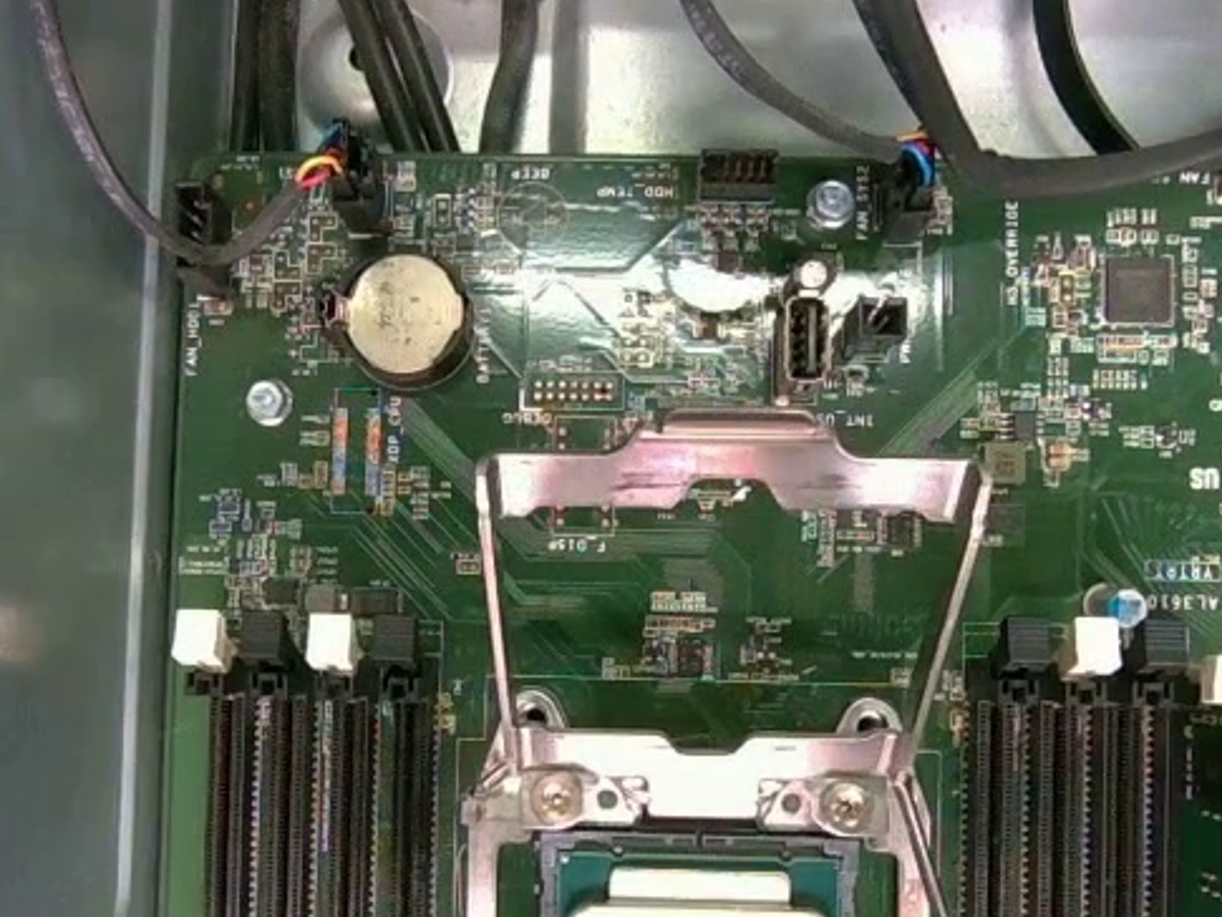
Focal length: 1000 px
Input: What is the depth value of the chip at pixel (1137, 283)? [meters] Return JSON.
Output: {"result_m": 0.166}
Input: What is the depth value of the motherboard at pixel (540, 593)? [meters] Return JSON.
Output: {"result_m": 0.167}
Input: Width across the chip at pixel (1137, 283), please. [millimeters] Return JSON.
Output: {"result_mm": 11}
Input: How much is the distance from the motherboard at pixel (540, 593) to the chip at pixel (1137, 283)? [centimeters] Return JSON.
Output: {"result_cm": 11.3}
